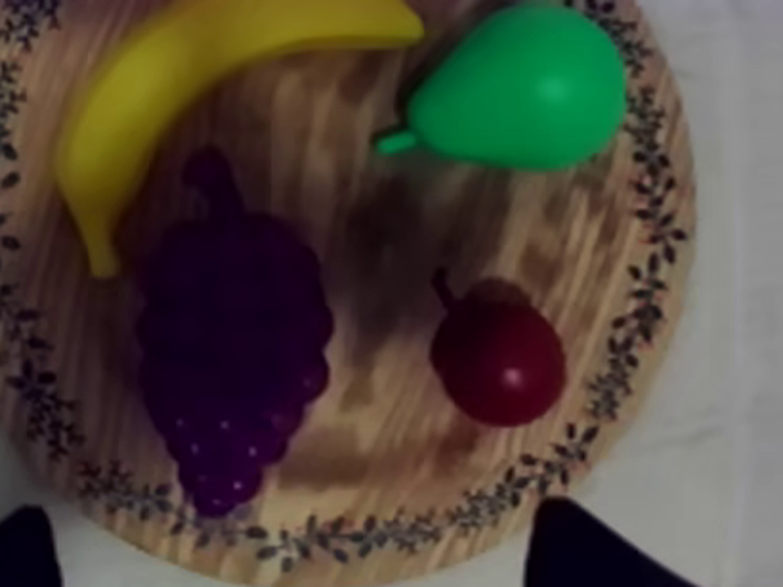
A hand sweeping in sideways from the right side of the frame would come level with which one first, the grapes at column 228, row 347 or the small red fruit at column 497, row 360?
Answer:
the small red fruit
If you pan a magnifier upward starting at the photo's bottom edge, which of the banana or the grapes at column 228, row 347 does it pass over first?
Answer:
the grapes
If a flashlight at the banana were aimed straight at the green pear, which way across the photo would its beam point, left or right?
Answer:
right
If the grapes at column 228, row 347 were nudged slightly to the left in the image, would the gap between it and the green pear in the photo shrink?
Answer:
no
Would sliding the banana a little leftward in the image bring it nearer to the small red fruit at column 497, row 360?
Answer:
no
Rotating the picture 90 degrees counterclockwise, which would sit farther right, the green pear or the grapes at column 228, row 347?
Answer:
the grapes
